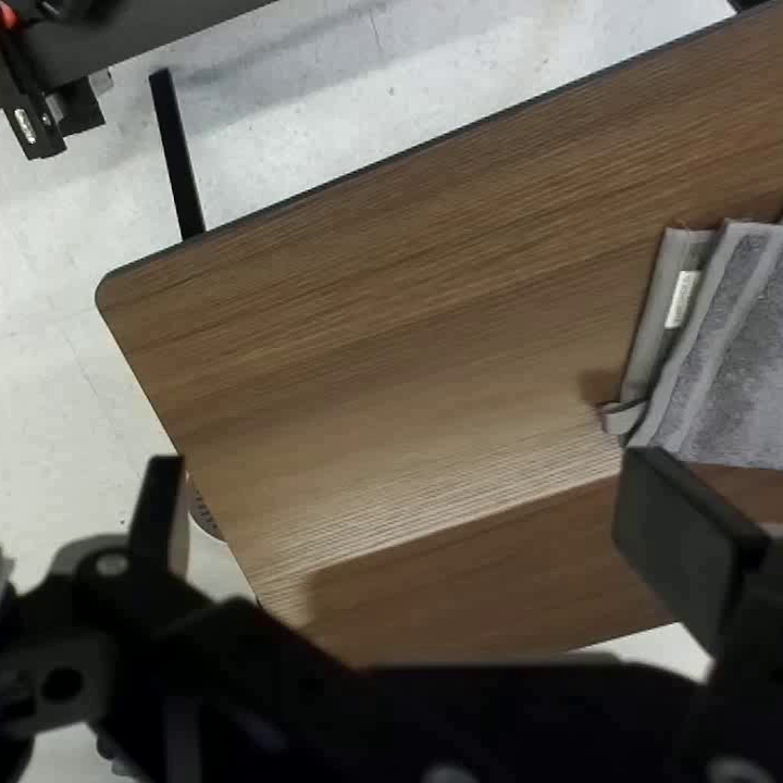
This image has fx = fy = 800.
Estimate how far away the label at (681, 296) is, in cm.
52.9
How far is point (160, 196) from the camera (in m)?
1.287
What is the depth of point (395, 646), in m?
0.711
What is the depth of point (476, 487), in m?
0.628
